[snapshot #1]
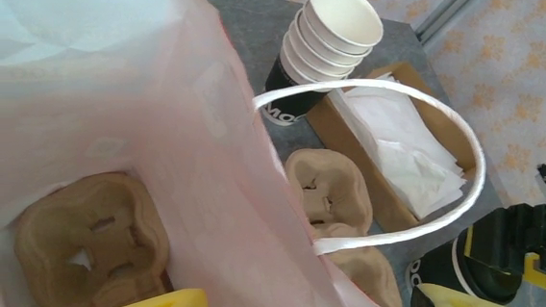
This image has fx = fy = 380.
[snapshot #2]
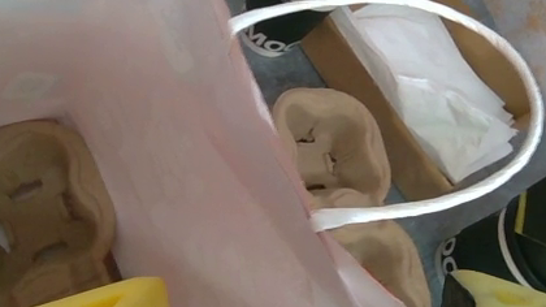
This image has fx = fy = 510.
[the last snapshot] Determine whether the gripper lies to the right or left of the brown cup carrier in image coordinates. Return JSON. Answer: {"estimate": "right"}
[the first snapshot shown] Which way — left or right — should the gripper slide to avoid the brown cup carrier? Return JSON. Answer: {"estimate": "right"}
